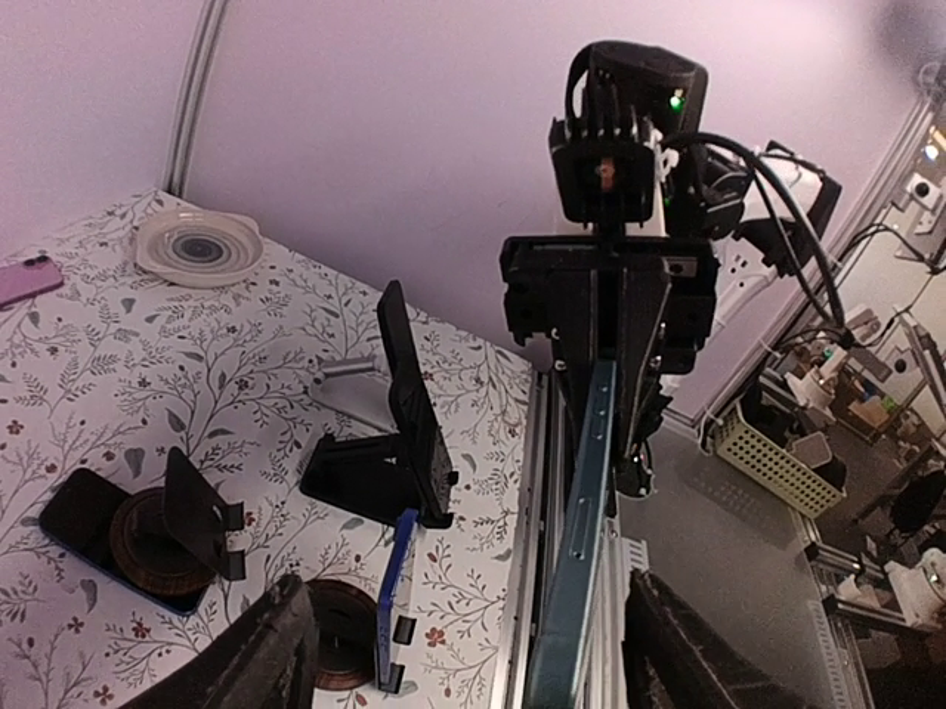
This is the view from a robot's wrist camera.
**Please estimate how far the dark phone lies ahead of the gripper tips along its pointing axis. Use mm. Roughly is fine. Just the number.**
150

**State the lateral offset of the dark phone with respect to the gripper tips. Use mm. Roughly is fine. Just the number. Positive means right.**
-301

